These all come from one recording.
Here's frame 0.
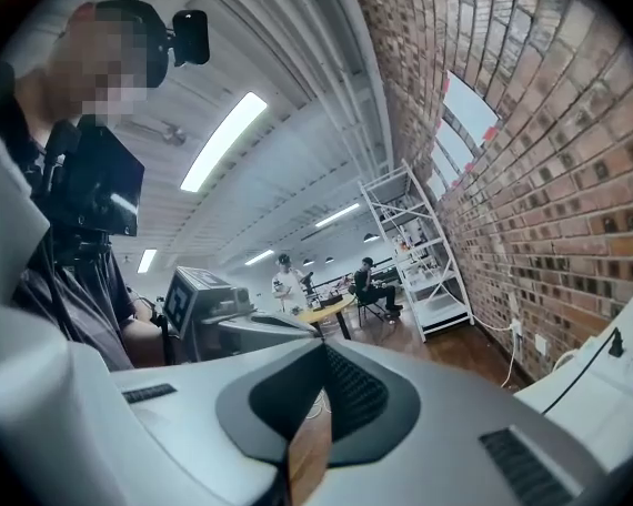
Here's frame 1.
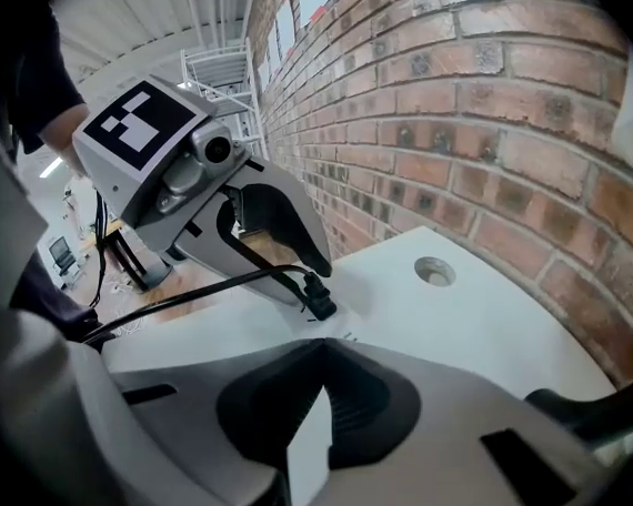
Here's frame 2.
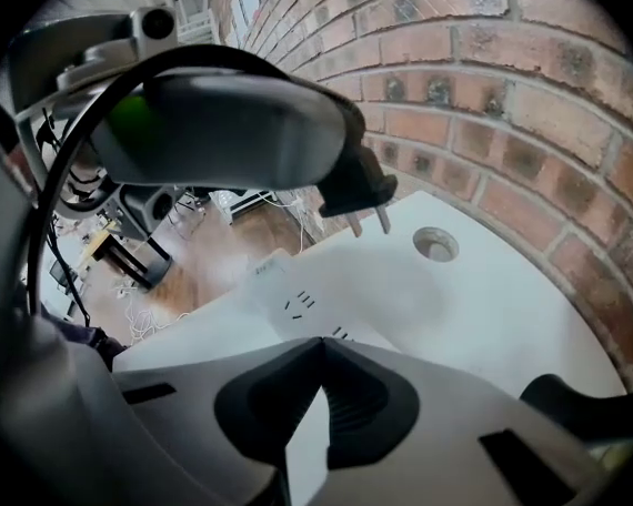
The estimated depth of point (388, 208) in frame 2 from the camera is 23cm.
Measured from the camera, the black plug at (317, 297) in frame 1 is 13cm away.
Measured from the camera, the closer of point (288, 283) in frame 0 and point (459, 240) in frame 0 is point (459, 240) in frame 0.
